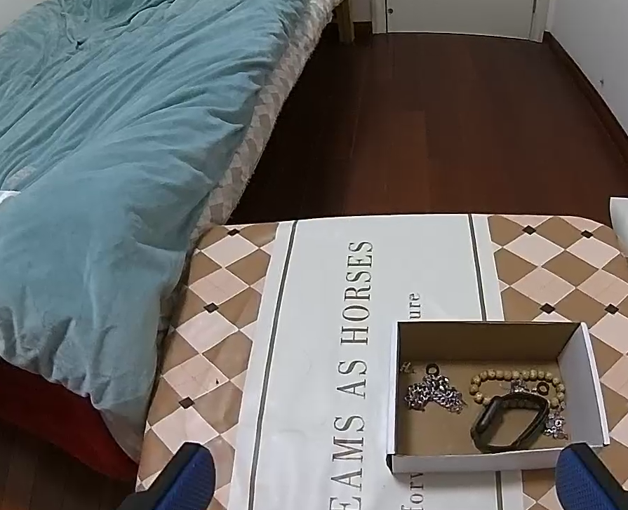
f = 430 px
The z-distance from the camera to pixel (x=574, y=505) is 0.08 m.
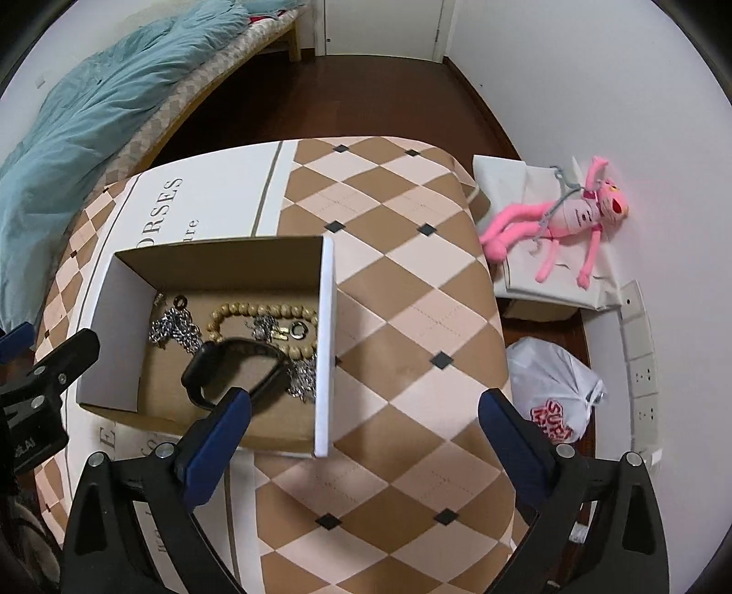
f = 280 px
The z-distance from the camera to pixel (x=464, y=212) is 0.26 m.
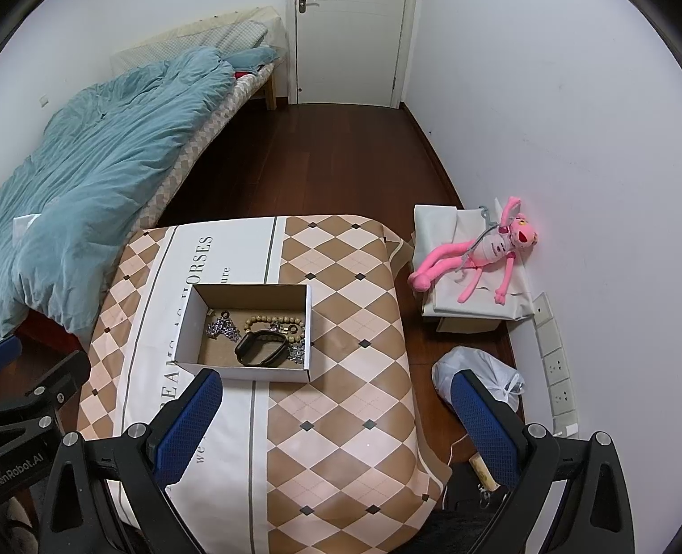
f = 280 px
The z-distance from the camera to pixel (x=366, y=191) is 1.32 m.
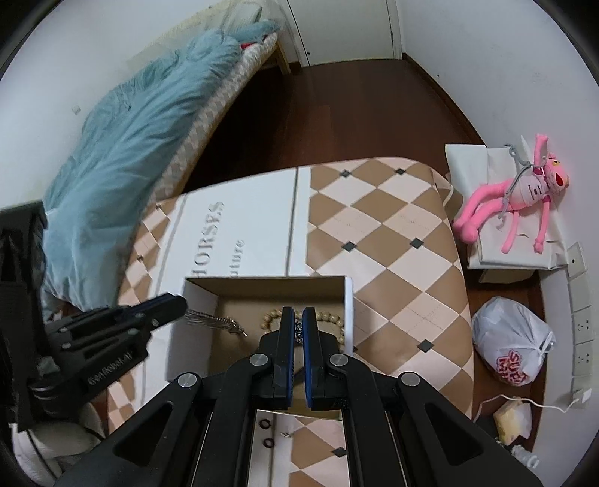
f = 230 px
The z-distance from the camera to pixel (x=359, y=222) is 0.29 m.
